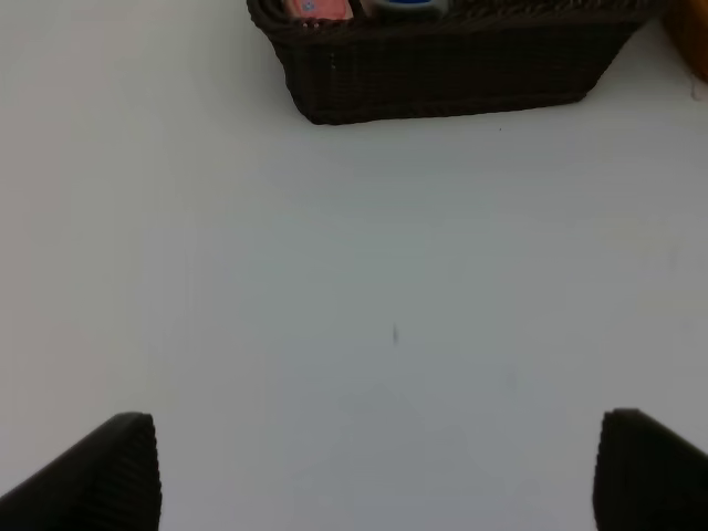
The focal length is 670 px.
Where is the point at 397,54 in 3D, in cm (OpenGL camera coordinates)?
(2.6, 14.6, -45.9)

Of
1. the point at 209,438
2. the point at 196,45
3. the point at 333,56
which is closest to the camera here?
the point at 209,438

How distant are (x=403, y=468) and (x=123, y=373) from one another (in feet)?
0.556

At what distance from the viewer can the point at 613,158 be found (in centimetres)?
51.2

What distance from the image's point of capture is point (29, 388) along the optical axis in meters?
0.383

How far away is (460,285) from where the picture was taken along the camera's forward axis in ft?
1.436

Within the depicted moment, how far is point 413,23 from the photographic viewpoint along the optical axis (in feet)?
1.404

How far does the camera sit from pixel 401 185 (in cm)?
48.7

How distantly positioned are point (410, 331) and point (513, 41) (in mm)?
213

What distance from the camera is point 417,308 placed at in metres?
0.426

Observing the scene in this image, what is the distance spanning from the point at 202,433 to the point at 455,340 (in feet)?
0.519

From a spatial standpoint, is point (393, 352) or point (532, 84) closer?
point (393, 352)

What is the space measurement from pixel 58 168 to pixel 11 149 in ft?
0.133

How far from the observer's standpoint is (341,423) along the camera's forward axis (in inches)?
14.91

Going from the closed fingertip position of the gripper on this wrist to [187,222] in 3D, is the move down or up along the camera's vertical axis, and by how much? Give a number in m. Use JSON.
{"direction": "up", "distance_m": 0.062}

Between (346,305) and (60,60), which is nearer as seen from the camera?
(346,305)

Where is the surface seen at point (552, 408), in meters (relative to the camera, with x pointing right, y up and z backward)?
(0.111, -0.080, -0.390)

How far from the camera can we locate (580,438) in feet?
1.246

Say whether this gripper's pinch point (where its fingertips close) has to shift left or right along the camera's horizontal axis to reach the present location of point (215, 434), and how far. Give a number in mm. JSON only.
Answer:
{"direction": "left", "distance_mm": 83}

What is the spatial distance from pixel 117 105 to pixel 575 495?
421mm

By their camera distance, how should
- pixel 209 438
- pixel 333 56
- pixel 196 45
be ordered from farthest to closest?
pixel 196 45, pixel 333 56, pixel 209 438

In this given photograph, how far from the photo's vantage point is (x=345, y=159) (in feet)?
1.636

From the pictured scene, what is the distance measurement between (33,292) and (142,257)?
2.64 inches

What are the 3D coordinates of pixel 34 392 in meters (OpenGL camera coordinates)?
(-0.183, -0.069, -0.381)

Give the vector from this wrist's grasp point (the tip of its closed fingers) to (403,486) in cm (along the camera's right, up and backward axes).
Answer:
(2.0, -8.5, -23.6)

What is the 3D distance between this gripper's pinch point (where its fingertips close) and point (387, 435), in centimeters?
26.0
